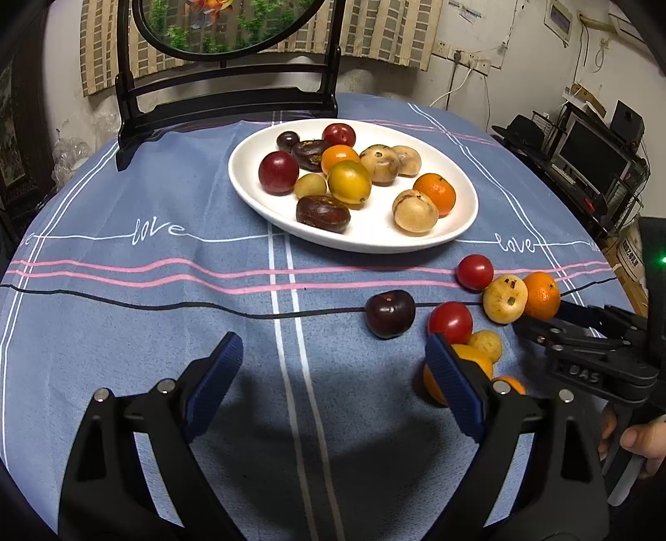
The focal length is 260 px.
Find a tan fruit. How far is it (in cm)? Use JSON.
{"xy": [505, 298], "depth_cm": 15.5}
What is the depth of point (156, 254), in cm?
16.5
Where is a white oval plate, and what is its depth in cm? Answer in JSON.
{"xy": [458, 227], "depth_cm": 19.2}
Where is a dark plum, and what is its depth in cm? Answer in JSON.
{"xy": [389, 312], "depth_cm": 14.4}
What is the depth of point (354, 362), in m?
0.144
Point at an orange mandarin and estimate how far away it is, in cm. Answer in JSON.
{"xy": [541, 294], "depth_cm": 15.4}
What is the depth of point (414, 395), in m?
0.132
